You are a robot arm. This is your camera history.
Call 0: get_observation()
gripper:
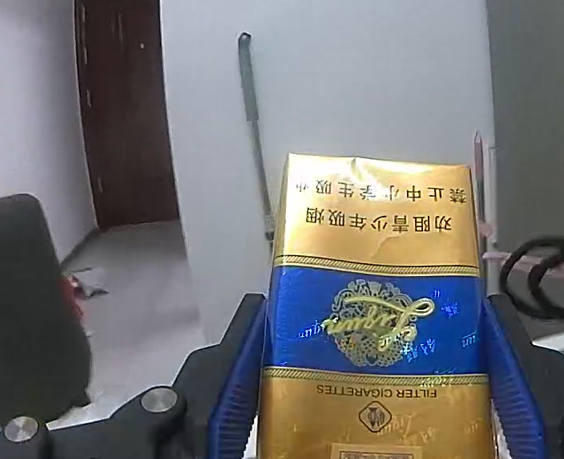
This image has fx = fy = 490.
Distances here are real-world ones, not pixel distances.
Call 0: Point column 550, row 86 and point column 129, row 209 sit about 3.6 m from each other.
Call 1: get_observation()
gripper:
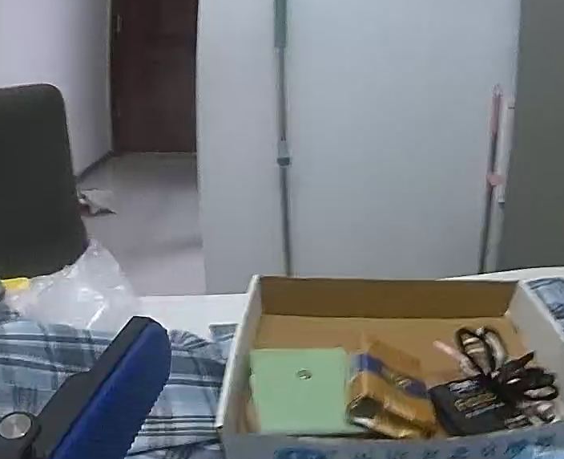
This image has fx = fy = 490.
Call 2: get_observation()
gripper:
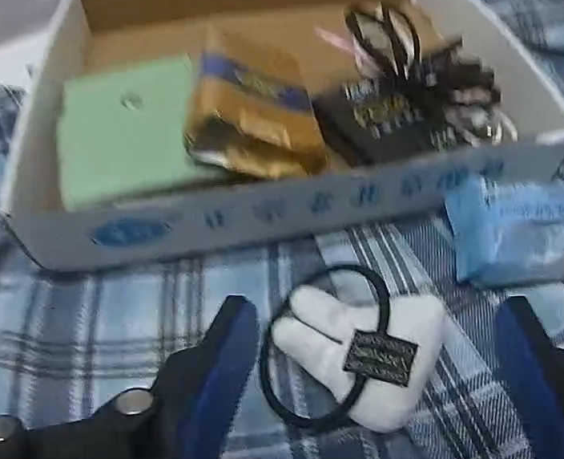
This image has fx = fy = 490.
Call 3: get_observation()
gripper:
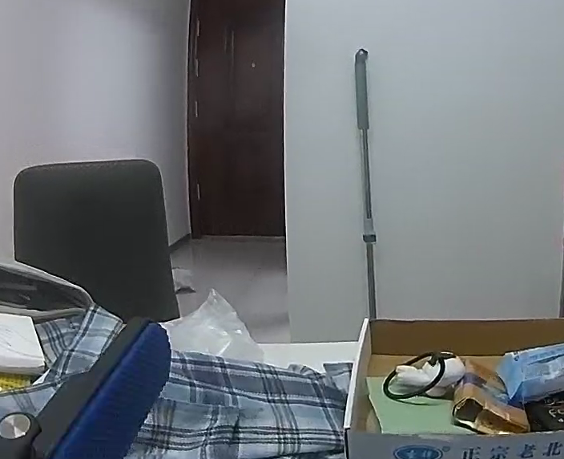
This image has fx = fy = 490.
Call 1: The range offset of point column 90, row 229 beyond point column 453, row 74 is 1.3 m.
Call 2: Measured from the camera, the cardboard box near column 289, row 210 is 0.2 m away.
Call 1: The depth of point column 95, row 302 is 0.4 m.
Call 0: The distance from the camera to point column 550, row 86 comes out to 1.0 m.
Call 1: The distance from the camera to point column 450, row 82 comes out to 1.3 m.
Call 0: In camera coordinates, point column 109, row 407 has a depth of 0.4 m.
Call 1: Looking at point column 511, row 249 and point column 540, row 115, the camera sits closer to point column 540, row 115.
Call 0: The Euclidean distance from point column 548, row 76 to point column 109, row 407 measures 1.1 m.
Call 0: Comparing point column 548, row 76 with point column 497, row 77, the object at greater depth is point column 497, row 77.
